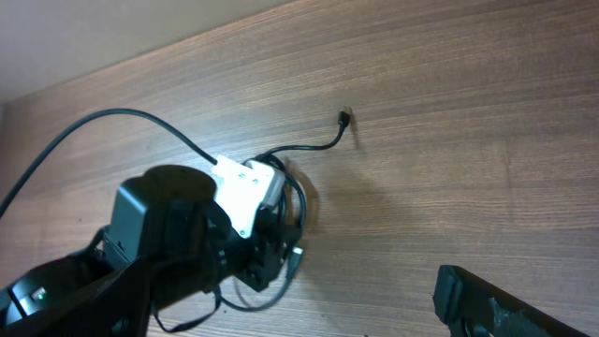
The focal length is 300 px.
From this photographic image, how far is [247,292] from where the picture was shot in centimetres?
43.1

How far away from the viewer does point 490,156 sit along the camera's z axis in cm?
34.7

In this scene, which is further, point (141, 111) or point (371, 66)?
point (141, 111)

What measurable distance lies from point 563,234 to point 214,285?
353 millimetres

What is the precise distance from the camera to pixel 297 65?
0.47m

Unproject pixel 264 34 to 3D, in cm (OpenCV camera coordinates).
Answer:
(-5.5, -22.6, 51.4)

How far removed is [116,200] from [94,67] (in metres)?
0.62

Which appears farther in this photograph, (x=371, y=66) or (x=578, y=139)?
(x=371, y=66)

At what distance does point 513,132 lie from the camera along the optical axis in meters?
0.34

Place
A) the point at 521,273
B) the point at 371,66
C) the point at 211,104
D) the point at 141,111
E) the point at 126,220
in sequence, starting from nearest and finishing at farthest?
the point at 126,220 < the point at 521,273 < the point at 371,66 < the point at 211,104 < the point at 141,111

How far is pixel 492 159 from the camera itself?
346 mm

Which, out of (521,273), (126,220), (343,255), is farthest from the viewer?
(343,255)

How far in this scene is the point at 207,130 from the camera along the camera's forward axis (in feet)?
1.71

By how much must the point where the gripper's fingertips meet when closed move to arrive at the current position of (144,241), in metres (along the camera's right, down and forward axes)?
(-0.105, 0.016, 0.114)

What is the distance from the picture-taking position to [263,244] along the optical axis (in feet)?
1.01

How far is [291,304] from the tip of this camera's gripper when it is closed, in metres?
0.34

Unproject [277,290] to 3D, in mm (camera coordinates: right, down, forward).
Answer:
(-26, 168, 414)

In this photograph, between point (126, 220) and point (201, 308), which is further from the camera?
point (201, 308)

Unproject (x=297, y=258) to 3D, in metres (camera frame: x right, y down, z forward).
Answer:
(0.001, 0.121, 0.403)

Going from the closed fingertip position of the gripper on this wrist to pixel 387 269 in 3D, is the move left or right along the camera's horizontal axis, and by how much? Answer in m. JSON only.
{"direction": "right", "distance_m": 0.111}

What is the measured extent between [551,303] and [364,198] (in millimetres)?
214

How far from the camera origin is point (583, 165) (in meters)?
0.31

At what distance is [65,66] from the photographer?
26.52 inches

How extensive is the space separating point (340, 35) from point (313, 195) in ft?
0.80

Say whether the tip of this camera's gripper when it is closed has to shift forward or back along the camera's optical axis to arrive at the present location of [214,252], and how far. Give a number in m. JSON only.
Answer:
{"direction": "forward", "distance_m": 0.184}

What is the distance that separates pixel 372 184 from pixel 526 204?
16.6 centimetres

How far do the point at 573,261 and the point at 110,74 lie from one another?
2.718 ft
